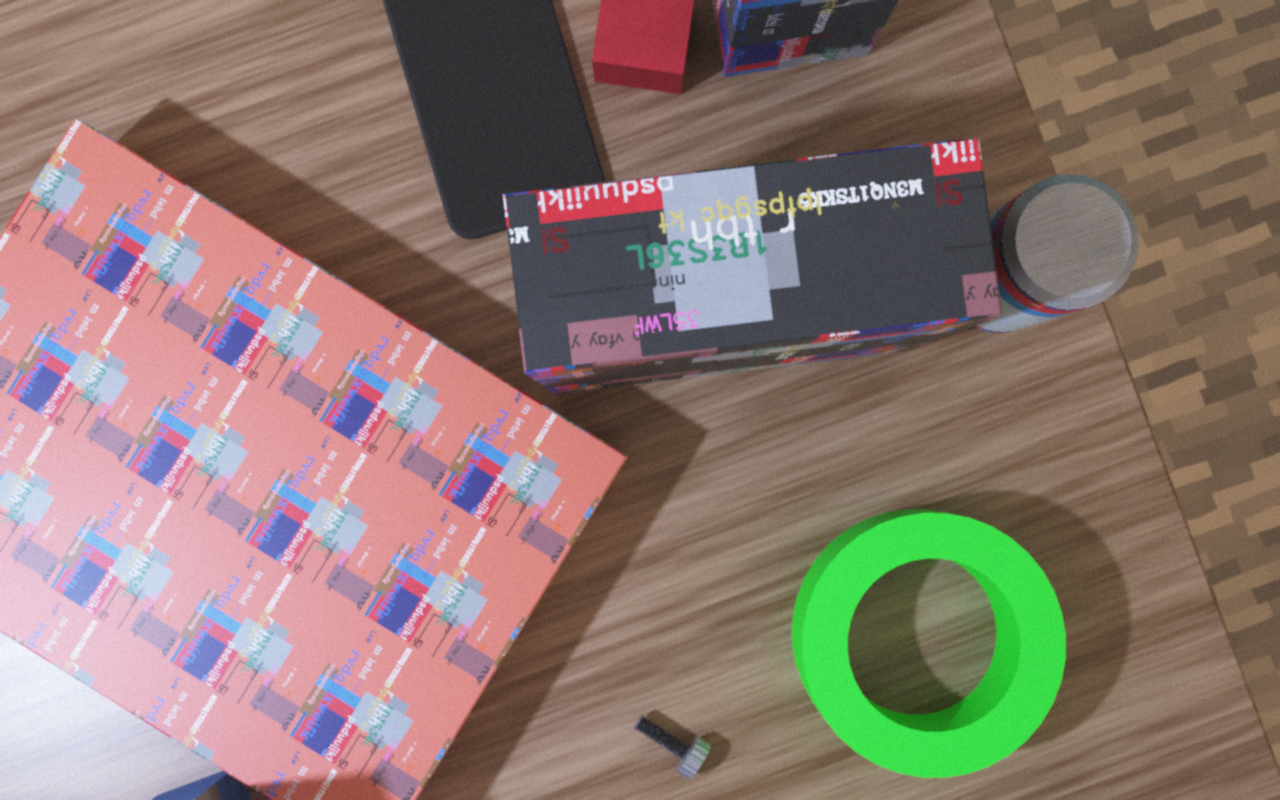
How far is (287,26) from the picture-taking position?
77.0 cm

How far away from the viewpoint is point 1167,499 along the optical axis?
764 millimetres

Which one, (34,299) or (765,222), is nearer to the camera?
(765,222)

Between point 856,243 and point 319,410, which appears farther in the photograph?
point 319,410

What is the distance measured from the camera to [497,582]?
2.316ft

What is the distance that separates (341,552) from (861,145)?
0.305 metres

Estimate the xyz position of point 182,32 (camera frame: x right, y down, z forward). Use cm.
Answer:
(-21.6, -17.4, 77.0)

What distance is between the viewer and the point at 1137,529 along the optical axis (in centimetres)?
76.3

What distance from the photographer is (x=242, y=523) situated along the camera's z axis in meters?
0.707

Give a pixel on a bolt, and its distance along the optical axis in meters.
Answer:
(676, 746), 0.748 meters

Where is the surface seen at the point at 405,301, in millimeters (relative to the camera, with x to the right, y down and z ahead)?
(-110, -46, 766)

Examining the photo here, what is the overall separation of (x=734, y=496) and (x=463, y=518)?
13.4cm

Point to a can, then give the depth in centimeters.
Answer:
(1060,250), 63.3 centimeters

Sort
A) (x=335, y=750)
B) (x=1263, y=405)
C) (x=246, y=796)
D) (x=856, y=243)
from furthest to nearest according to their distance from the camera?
(x=1263, y=405), (x=246, y=796), (x=335, y=750), (x=856, y=243)

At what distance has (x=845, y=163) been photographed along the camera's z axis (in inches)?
22.35

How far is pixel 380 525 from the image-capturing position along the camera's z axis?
0.707m

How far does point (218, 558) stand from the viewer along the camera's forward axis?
706 mm

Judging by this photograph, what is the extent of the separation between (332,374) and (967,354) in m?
0.293

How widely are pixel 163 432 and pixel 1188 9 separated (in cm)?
133.5
